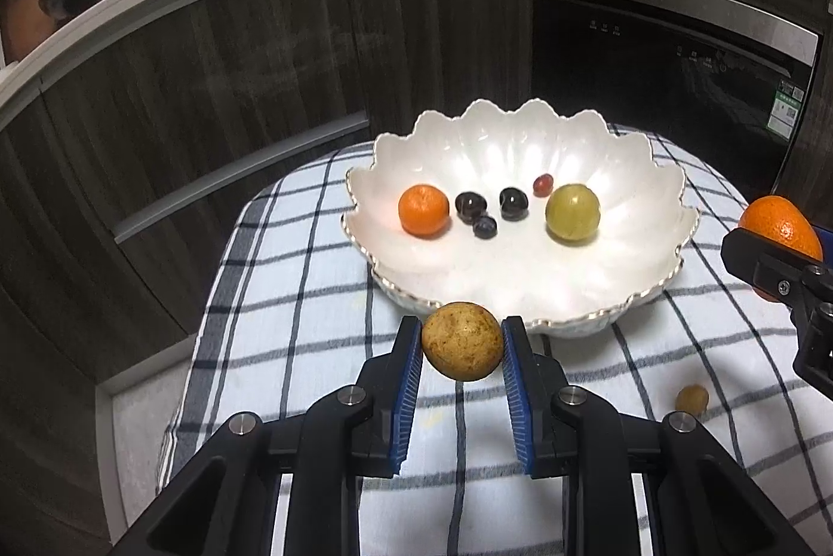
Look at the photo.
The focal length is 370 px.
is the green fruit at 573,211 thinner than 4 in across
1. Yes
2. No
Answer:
1
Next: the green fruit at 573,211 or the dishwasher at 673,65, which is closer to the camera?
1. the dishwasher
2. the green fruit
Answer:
2
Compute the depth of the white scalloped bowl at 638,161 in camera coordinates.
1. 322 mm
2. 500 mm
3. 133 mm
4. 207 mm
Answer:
1
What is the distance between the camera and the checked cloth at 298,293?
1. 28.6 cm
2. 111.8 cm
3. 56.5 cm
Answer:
1
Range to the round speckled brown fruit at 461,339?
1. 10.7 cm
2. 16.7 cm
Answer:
1
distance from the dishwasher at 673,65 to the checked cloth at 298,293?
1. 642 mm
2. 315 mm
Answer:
1
